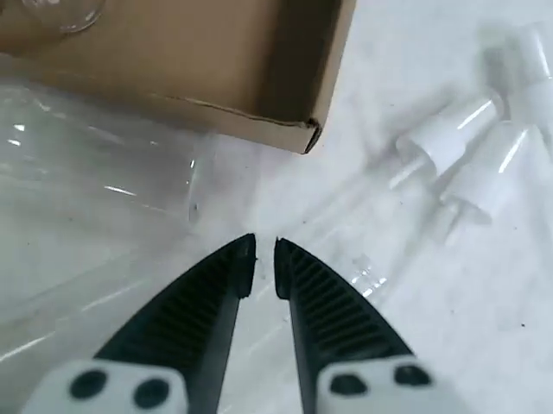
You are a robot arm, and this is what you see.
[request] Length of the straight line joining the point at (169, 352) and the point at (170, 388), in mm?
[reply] 12 mm
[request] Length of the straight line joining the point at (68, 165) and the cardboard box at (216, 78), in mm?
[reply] 78 mm
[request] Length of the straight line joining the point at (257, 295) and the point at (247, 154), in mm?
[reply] 65 mm
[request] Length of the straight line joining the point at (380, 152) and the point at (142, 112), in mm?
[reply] 111 mm
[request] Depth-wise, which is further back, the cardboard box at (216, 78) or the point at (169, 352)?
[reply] the cardboard box at (216, 78)
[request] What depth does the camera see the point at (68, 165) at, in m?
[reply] 0.177 m
